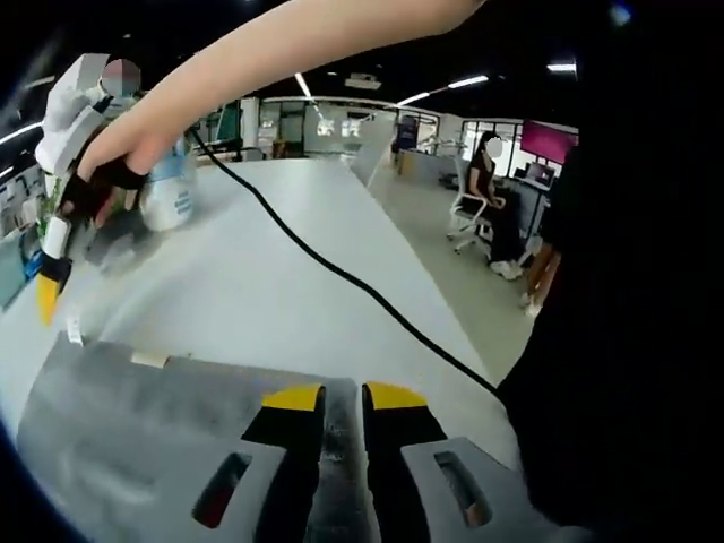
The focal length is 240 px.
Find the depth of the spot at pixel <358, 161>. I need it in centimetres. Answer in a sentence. The z-distance from the camera to the spot at pixel <358, 161> is 96.2 cm.
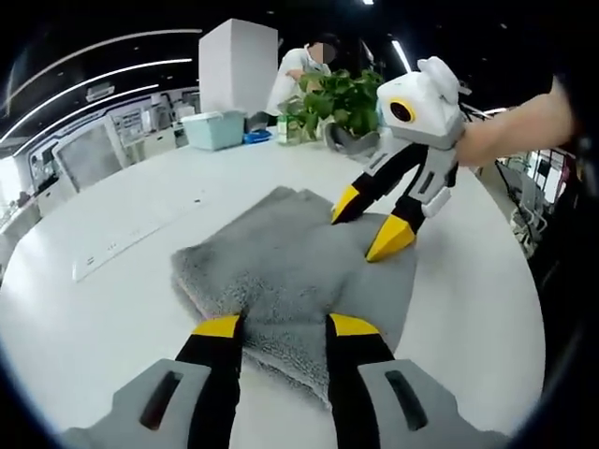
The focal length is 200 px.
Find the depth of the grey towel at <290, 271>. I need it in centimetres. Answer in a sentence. The z-distance from the camera to the grey towel at <290, 271> is 14.4 cm.
